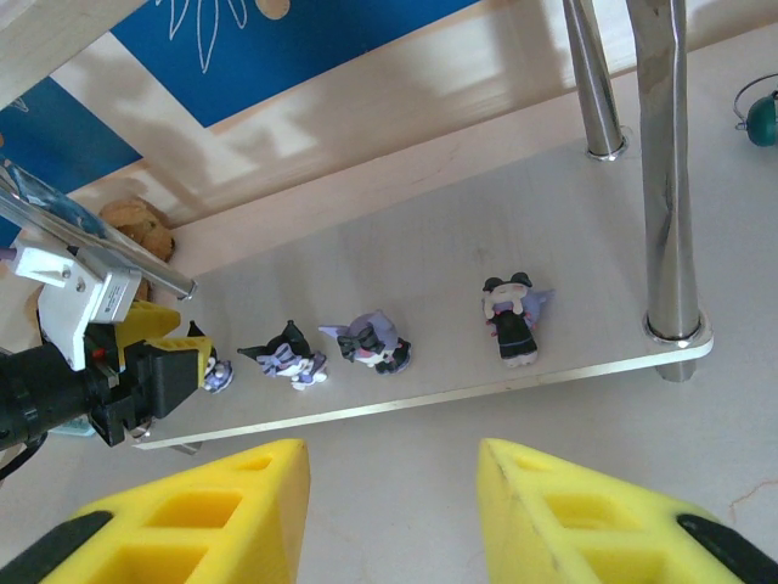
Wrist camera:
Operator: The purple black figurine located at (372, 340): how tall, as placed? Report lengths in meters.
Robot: 0.054
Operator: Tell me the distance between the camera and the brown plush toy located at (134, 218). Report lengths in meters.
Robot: 0.695
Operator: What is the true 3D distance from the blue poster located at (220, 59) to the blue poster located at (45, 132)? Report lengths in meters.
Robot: 0.315
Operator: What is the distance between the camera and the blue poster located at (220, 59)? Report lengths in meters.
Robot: 0.543
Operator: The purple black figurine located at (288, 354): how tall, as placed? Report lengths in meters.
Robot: 0.053
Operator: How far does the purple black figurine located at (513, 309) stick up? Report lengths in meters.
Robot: 0.035
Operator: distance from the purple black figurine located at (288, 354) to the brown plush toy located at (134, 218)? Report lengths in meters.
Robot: 0.475
